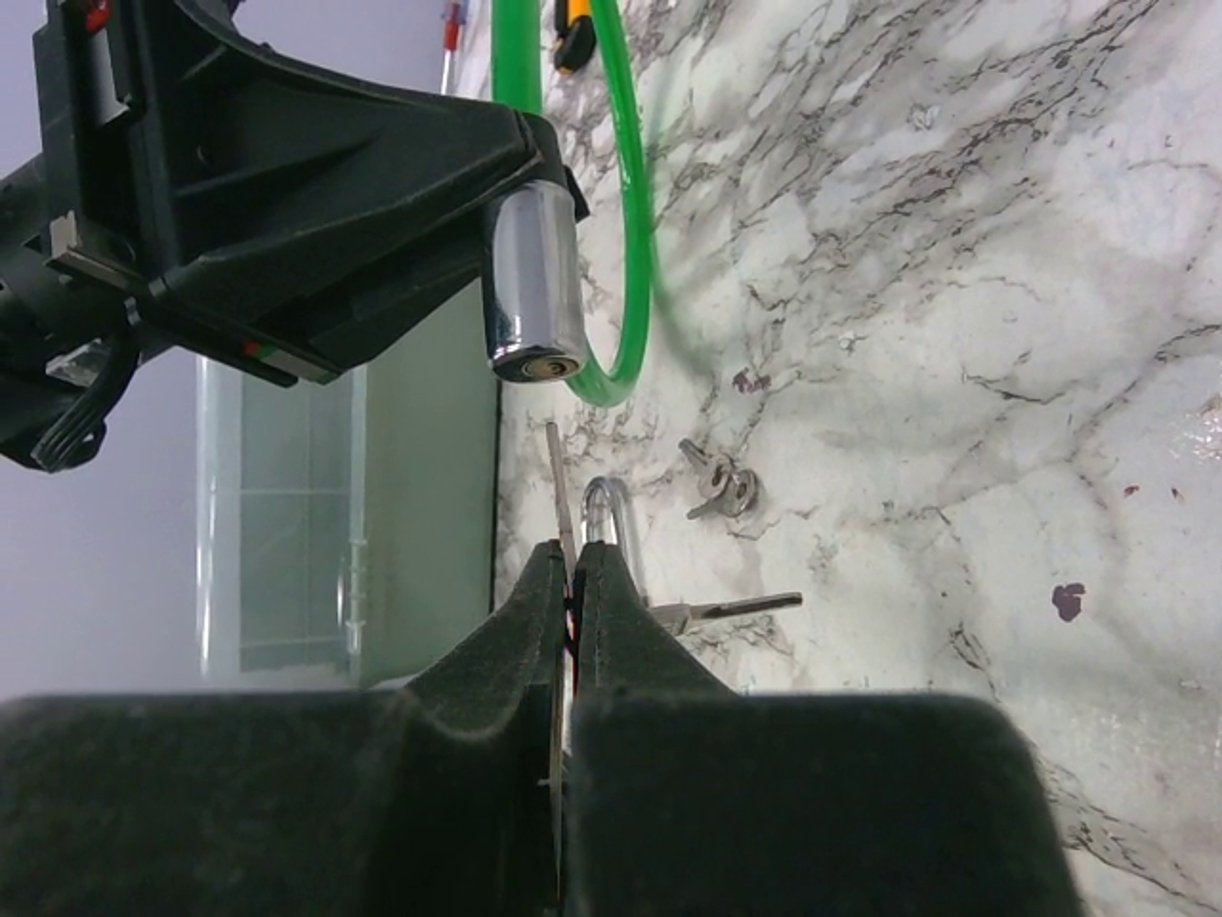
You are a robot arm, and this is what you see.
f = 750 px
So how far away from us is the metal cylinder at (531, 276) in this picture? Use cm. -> about 15.8 centimeters
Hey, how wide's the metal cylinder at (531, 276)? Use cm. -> about 2.1 centimeters
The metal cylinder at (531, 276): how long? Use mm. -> about 42 millimeters
